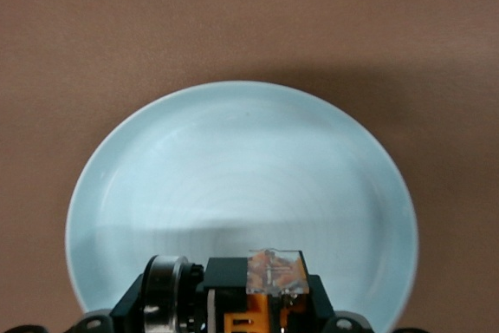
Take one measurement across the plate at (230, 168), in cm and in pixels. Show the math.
Real size ≈ 17.2 cm
Edges: (75, 188), (414, 216)
Size in pixels = √((414 − 75)² + (216 − 188)²) = 340 px
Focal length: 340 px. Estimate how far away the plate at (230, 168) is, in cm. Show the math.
Distance from the camera = focal length × real size ÷ size in pixels = 340 × 17.2 ÷ 340 = 17.2 cm
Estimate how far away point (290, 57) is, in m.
0.171
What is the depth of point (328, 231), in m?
0.187
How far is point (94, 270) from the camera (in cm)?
18.7
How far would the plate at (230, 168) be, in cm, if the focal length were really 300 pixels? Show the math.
Distance from the camera = focal length × real size ÷ size in pixels = 300 × 17.2 ÷ 340 = 15.2 cm
